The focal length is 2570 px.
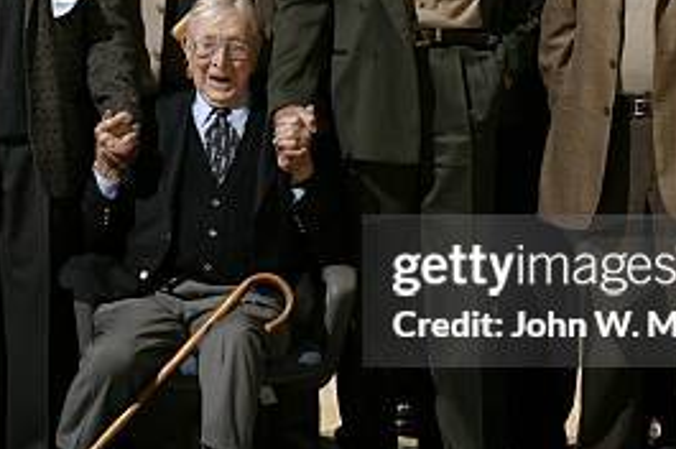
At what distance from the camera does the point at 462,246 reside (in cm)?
562

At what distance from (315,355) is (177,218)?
425mm

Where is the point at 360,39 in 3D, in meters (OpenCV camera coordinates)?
(0.05, -0.40, 5.53)

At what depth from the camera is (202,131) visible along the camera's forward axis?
5.55 meters

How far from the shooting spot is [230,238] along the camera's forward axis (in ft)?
18.1

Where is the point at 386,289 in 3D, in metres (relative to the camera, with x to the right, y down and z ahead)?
(0.11, 0.14, 5.61)

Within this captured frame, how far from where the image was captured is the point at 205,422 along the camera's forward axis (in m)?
5.32

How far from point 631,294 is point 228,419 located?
94 cm

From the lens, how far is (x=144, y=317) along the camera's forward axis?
5429 mm

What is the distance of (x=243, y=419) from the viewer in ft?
17.4

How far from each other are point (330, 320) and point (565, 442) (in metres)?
0.84

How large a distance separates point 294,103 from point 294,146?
4.0 inches

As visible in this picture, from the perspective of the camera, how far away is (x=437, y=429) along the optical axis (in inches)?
233

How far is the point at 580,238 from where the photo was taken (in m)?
5.63

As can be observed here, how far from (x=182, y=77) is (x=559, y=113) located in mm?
846

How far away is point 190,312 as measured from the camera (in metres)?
5.49

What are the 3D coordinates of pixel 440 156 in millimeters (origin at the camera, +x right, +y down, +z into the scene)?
(220, -146, 5557)

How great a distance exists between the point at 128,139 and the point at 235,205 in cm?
27
